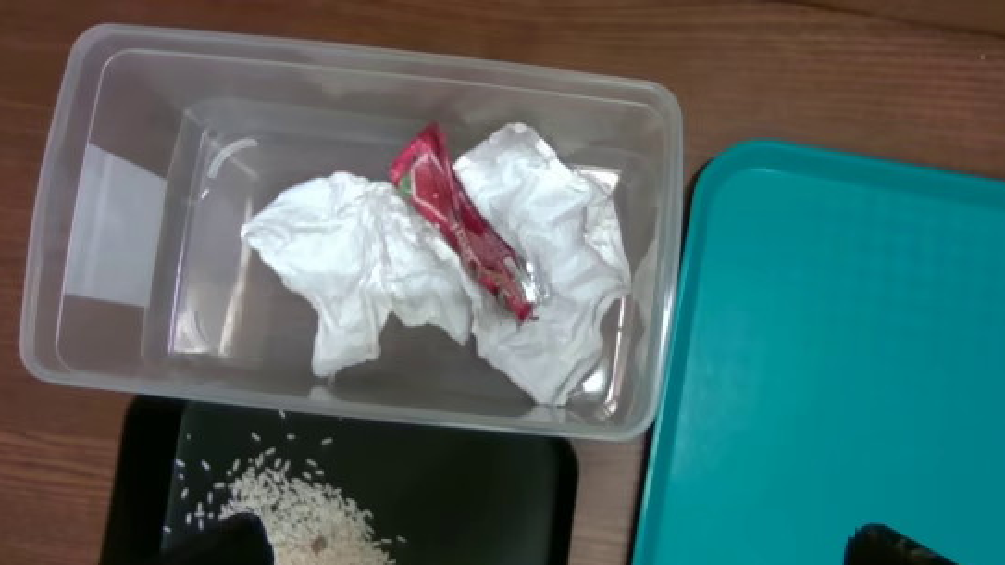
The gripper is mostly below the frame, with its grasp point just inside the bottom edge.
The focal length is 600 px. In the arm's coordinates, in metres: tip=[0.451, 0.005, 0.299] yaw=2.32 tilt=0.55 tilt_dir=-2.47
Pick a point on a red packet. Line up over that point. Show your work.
Red packet: at (421, 169)
Going straight down, the gripper lands at: (539, 440)
Offset right in the picture ≈ -0.073 m
Offset up in the picture ≈ 0.159 m
Picture right, in the arm's axes = (cos(yaw), sin(yaw)) = (cos(2.32), sin(2.32)) = (-0.681, 0.732)
Picture up, in the arm's axes = (-sin(yaw), cos(yaw)) = (-0.732, -0.681)
Move = offset right × picture right + offset up × picture up = -0.073 × (-0.681, 0.732) + 0.159 × (-0.732, -0.681) = (-0.067, -0.162) m
Target = tip + move = (0.451, 0.005) + (-0.067, -0.162) = (0.384, -0.157) m
Length of the move = √((-0.067)² + (-0.162)²) = 0.175 m
Lined up to begin with (within 0.02 m)? 0.175 ≥ 0.02, so no
